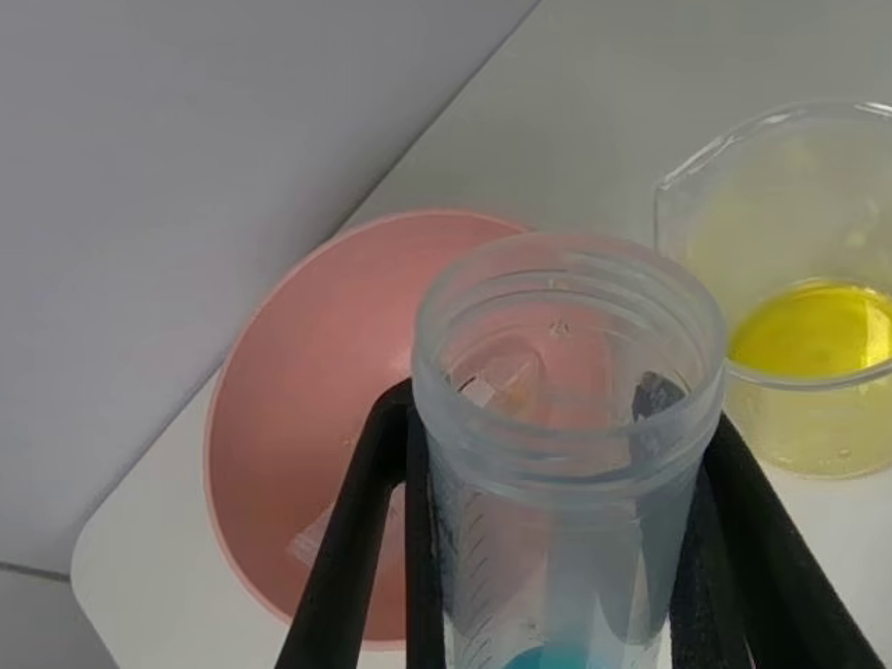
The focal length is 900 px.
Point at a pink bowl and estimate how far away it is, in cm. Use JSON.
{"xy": [322, 353], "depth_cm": 34.8}
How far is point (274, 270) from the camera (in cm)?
41.0
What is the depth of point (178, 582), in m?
0.402
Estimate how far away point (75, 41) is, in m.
0.287
